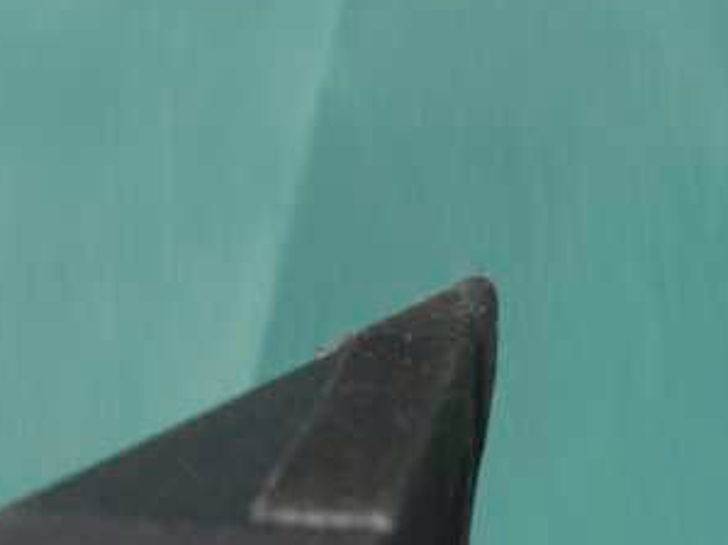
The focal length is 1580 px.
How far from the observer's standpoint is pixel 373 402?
0.367 feet

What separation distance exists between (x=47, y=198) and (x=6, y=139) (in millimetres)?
12

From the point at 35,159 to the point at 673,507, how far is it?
0.116 metres

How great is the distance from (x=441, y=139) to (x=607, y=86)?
3.0cm

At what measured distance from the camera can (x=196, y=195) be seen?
25.8cm

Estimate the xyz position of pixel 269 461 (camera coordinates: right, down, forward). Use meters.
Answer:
(-0.006, 0.012, 0.099)

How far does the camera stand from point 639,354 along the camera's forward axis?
25.1 cm

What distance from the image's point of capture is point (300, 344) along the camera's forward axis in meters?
0.251

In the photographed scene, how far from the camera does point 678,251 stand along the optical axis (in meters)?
0.256

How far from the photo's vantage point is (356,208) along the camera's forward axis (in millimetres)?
257

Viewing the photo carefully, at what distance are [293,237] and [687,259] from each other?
0.211 ft

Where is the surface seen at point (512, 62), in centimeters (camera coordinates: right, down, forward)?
(2.5, -3.5, 26.5)

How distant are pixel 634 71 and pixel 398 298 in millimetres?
56

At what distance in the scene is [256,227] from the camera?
0.842 ft

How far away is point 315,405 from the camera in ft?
0.364

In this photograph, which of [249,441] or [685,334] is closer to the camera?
[249,441]

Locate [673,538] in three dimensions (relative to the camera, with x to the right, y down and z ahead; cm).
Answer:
(4.8, 4.1, 24.3)

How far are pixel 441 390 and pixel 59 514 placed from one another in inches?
1.40

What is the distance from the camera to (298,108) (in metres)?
0.262

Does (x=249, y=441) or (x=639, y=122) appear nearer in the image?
(x=249, y=441)

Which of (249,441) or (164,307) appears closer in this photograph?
(249,441)
